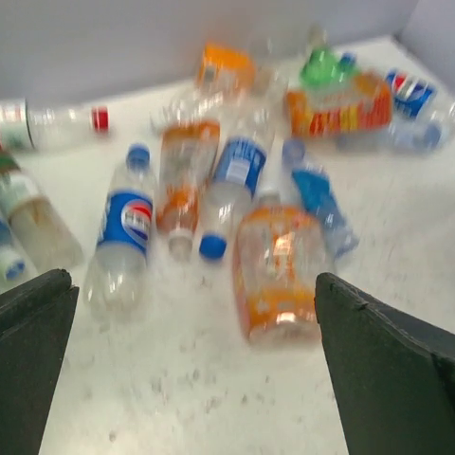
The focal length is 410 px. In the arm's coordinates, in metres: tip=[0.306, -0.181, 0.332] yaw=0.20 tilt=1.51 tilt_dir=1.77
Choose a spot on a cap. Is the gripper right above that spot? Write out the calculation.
Cap: at (6, 261)
Where the gripper would land: (166, 434)
Offset right in the picture ≈ -0.185 m
Offset up in the picture ≈ 0.155 m
Picture right, in the arm's axes = (cos(yaw), sin(yaw)) = (cos(0.20), sin(0.20)) = (0.980, 0.199)
Picture up, in the arm's axes = (-sin(yaw), cos(yaw)) = (-0.199, 0.980)
Move = offset right * picture right + offset up * picture up = -0.185 * (0.980, 0.199) + 0.155 * (-0.199, 0.980) = (-0.212, 0.115) m
New position = tip + move = (0.306, -0.181) + (-0.212, 0.115) = (0.094, -0.066) m
Distance to move = sqrt((-0.212)^2 + 0.115^2) = 0.241 m
Lined up (within 0.02 m)? 0.241 >= 0.02, so no
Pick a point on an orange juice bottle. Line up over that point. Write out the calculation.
Orange juice bottle: at (190, 141)
Where the gripper would land: (166, 434)
Offset right in the picture ≈ 0.004 m
Offset up in the picture ≈ 0.358 m
Picture right, in the arm's axes = (cos(yaw), sin(yaw)) = (cos(0.20), sin(0.20)) = (0.980, 0.199)
Picture up, in the arm's axes = (-sin(yaw), cos(yaw)) = (-0.199, 0.980)
Move = offset right * picture right + offset up * picture up = 0.004 * (0.980, 0.199) + 0.358 * (-0.199, 0.980) = (-0.067, 0.352) m
New position = tip + move = (0.306, -0.181) + (-0.067, 0.352) = (0.239, 0.171) m
Distance to move = sqrt((-0.067)^2 + 0.352^2) = 0.358 m
Lined up already (within 0.02 m)? 0.358 >= 0.02, so no
